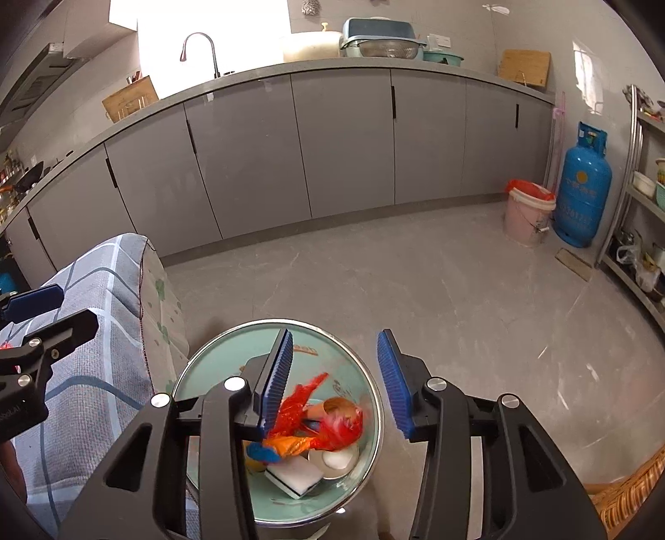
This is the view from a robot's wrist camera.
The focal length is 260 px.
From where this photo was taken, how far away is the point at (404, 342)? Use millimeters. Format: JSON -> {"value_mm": 708}
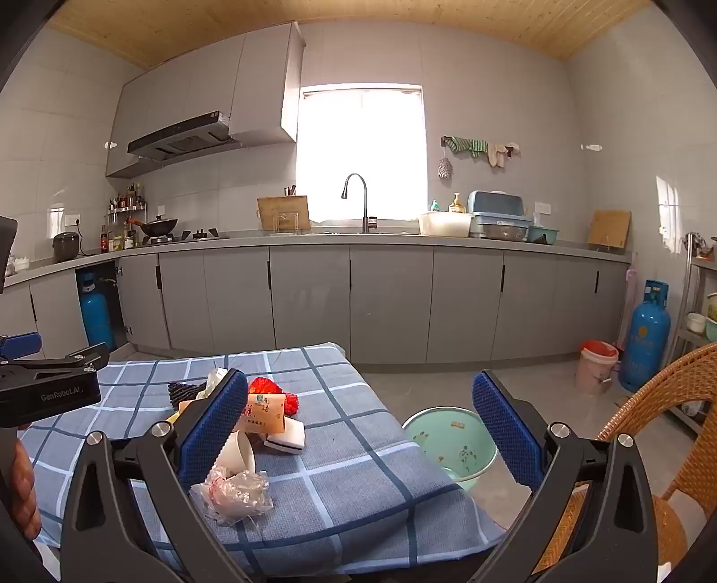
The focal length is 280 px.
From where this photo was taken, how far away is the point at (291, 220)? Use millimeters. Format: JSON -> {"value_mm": 1755}
